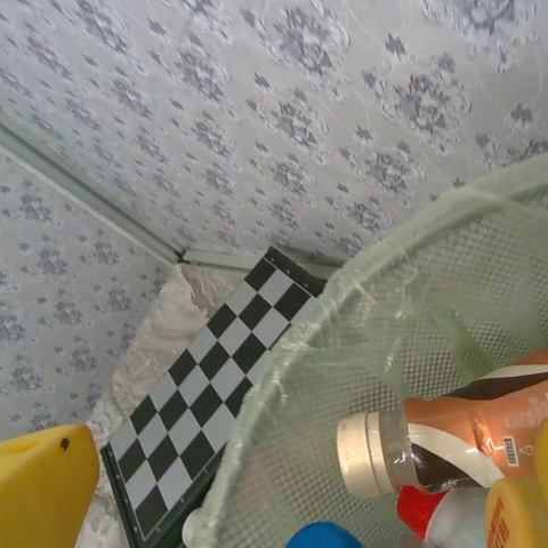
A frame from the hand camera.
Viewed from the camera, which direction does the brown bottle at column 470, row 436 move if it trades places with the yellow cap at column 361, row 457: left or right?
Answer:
left
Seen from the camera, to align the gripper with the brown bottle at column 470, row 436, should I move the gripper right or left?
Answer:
right
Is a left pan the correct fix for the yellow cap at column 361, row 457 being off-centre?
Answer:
no
